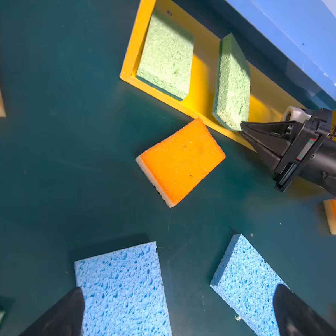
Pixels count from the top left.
Q1. lateral offset of the blue sponge at (120,287) from the gripper fingers?
A1. 2.0 inches left

Q2. In the direction the fingers point, how far is the blue sponge at (120,287) ahead of the jaws?
A2. approx. 2.0 inches

